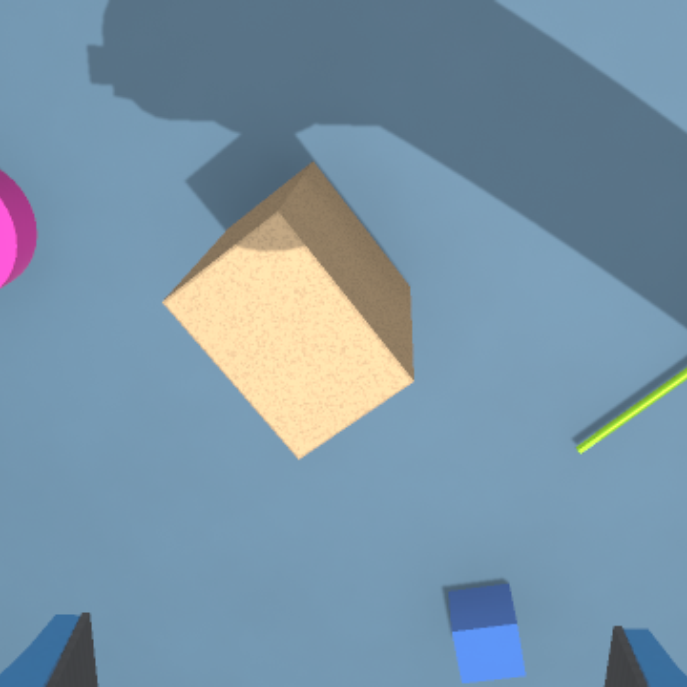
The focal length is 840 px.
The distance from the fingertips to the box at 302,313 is 143 millimeters.
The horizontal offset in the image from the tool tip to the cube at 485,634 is 55 millimeters to the right.
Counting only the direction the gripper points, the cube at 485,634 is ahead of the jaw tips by 211 millimeters.
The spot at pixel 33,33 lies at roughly 311 millimeters from the camera.
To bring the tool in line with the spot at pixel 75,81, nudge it left.
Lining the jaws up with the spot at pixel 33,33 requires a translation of 121 millimeters to the left and 72 millimeters up.
